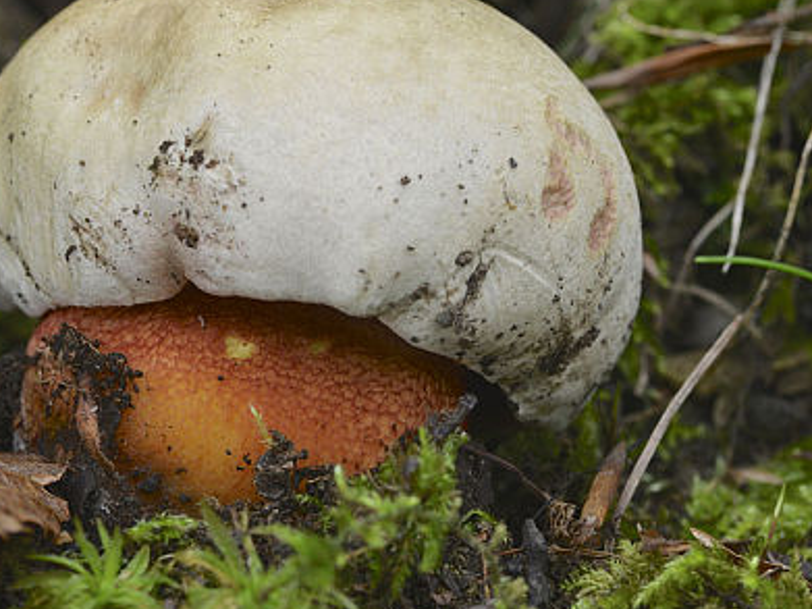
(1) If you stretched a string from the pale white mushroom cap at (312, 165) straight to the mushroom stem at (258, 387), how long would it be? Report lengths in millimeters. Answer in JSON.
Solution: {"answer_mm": 16}
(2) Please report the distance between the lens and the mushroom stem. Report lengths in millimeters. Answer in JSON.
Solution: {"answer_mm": 96}
